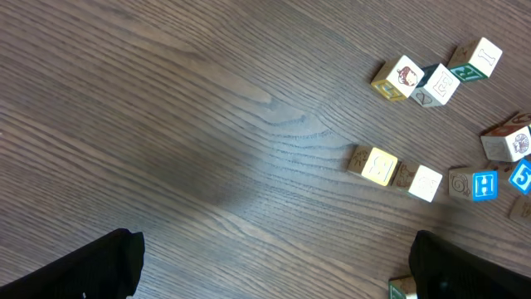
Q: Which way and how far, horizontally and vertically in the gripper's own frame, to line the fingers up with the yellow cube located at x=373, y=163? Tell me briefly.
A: Move the gripper 104 mm right and 53 mm down.
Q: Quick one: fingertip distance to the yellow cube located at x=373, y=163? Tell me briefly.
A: I'd put it at 197 mm.
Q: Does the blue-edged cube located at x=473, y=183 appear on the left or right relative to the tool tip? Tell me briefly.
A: My answer: right.
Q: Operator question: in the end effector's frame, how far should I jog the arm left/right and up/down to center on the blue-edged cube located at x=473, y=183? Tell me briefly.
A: Move the gripper 220 mm right and 84 mm down.
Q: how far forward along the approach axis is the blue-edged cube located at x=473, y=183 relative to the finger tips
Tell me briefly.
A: About 169 mm.
